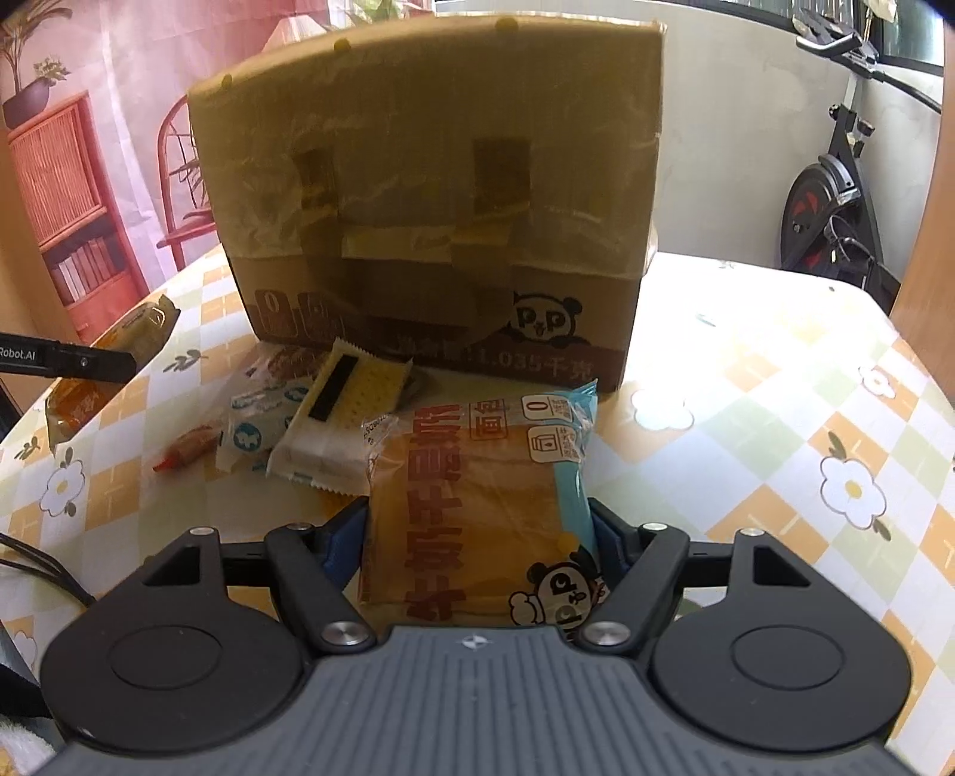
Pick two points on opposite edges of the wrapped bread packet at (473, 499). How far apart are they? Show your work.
True size ≈ 6.3 cm
Edge pixels: (370, 496), (587, 503)
Size in the image = √((587 - 370)² + (503 - 496)²) = 217 px
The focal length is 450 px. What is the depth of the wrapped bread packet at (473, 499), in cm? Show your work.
Depth = focal length × true size / size in the image = 450 × 6.3 / 217 = 13.1 cm
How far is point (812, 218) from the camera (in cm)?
100.0
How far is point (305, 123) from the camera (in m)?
0.203
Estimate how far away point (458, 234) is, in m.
0.223
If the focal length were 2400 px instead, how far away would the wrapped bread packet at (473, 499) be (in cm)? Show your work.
Depth = focal length × true size / size in the image = 2400 × 6.3 / 217 = 69.7 cm
